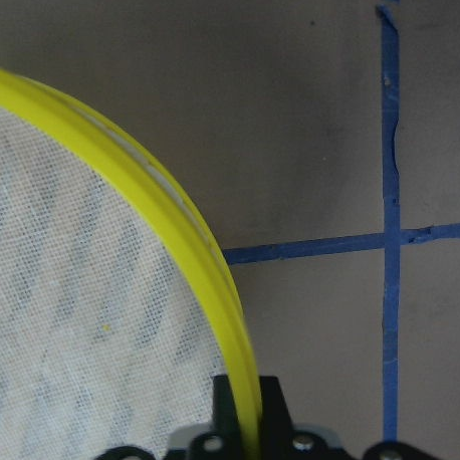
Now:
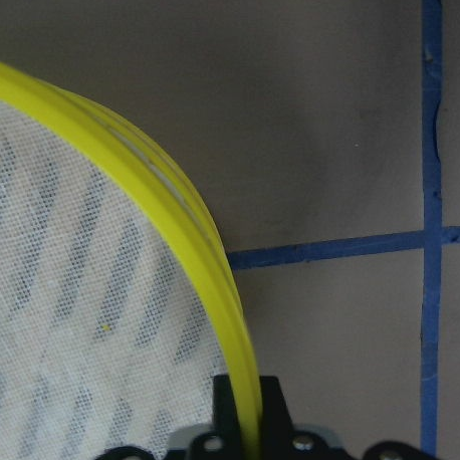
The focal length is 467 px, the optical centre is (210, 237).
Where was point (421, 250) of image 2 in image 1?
[382, 250]
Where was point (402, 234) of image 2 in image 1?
[365, 236]
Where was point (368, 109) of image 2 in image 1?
[334, 128]
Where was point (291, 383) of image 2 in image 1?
[268, 365]
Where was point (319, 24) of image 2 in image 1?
[292, 54]
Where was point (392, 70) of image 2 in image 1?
[355, 94]
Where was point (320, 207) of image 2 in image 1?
[293, 212]
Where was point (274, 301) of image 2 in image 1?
[253, 293]
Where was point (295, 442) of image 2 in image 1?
on the gripper
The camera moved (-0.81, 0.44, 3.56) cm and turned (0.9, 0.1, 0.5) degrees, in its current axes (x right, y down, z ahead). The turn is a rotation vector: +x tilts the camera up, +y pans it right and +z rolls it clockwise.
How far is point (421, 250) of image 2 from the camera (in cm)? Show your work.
In image 1: (382, 250)
Lens distortion: small
With the camera's turn undone = (382, 250) rotated by (-0.9, -0.1, -0.5) degrees = (381, 256)
Shift in x = 381 - 421 = -40 px
Pixels from centre = 381 - 210 = 171 px
Depth = (focal length · move right - pixels from centre · move ahead) / shift = (467 · (-0.81) - 171 · 3.56) / (-40) = (-378.27 - 608.76) / (-40) = -987.03 / (-40) = 24.7 cm
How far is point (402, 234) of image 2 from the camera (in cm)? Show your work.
In image 1: (365, 236)
Lens distortion: small
With the camera's turn undone = (365, 236) rotated by (-0.9, -0.1, -0.5) degrees = (364, 242)
Shift in x = 364 - 402 = -38 px
Pixels from centre = 364 - 210 = 154 px
Depth = (focal length · move right - pixels from centre · move ahead) / shift = (467 · (-0.81) - 154 · 3.56) / (-38) = (-378.27 - 548.24) / (-38) = -926.51 / (-38) = 24.4 cm
